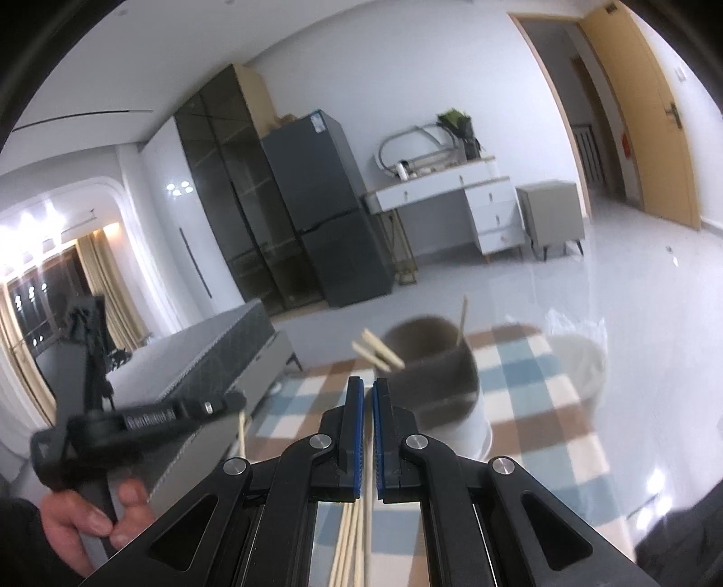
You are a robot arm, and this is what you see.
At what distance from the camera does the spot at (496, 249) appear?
That's 5.7 feet.
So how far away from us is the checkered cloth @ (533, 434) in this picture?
1.0 feet or so.
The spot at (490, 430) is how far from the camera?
Looks like 1.1 feet.
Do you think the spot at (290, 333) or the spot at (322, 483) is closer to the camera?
That's the spot at (322, 483).
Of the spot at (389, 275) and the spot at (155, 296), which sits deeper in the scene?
The spot at (155, 296).
